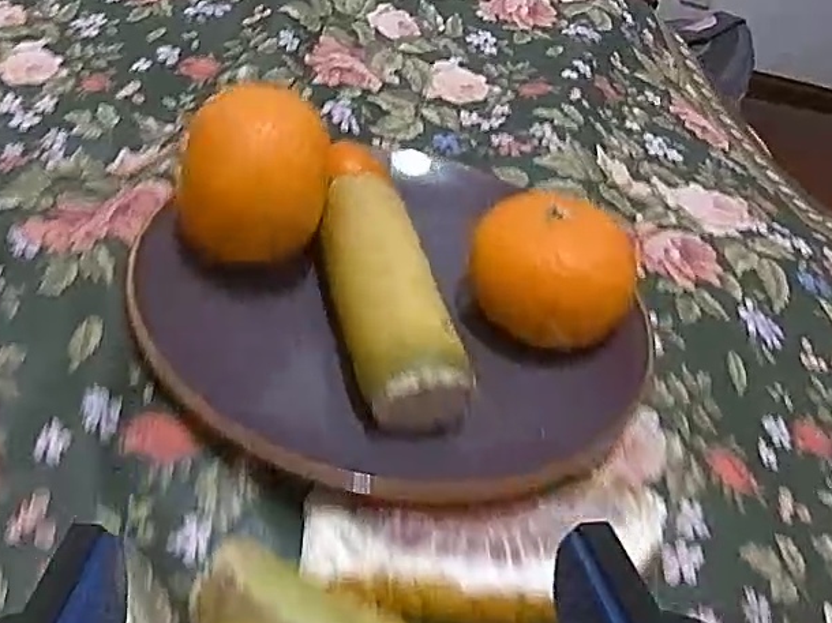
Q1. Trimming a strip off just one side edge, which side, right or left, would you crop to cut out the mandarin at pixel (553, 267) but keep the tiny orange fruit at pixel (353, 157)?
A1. Right.

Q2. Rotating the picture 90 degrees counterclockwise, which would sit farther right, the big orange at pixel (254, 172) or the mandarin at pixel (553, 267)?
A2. The mandarin.

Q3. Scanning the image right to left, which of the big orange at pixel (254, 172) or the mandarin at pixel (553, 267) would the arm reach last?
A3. The big orange.

